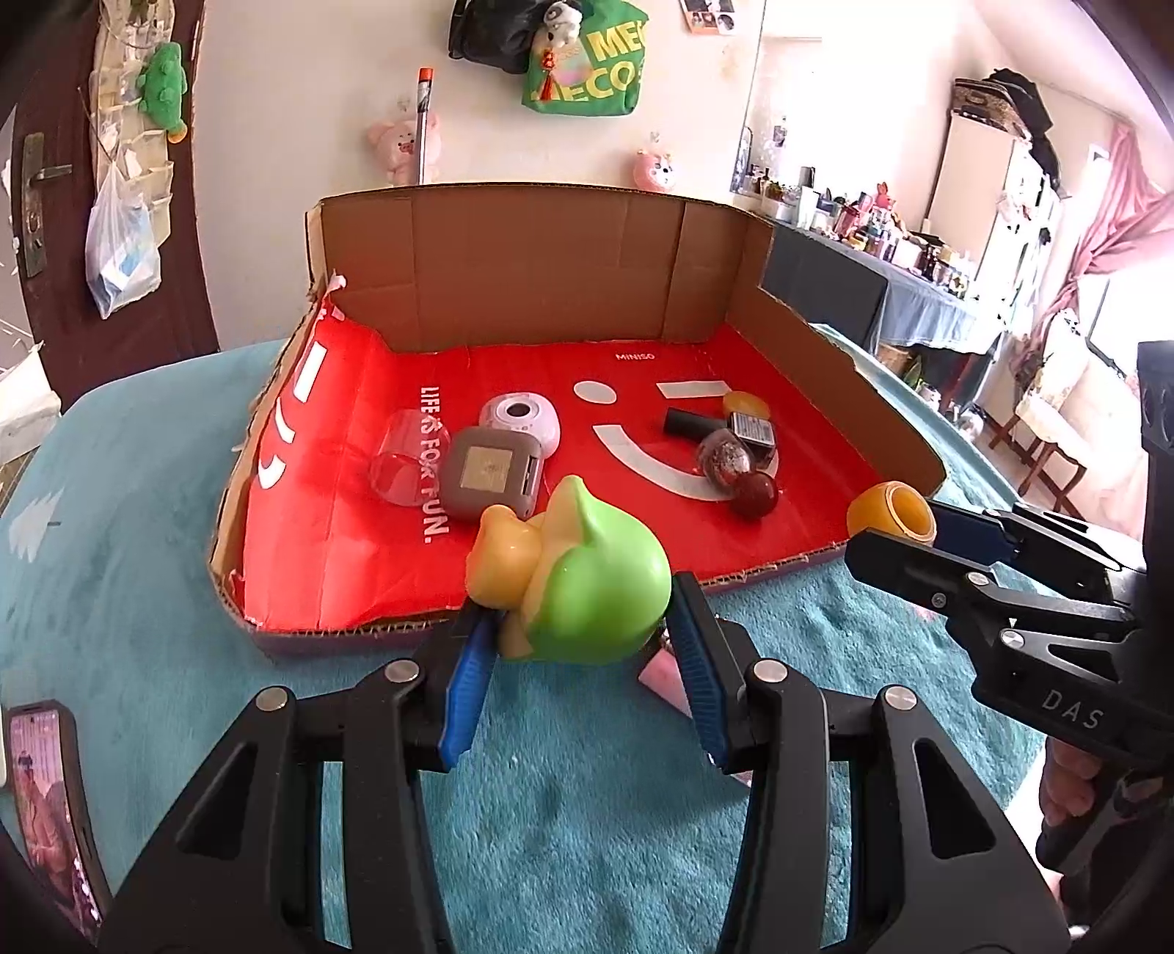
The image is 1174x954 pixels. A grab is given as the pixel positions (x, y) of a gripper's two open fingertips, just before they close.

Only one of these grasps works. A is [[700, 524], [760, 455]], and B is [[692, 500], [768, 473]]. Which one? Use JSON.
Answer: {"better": "B", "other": "blocked"}

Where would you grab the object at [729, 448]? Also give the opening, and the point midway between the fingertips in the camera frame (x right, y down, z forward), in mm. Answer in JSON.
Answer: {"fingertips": [[674, 459], [788, 510]], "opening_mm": 78, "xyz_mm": [90, 10, 263]}

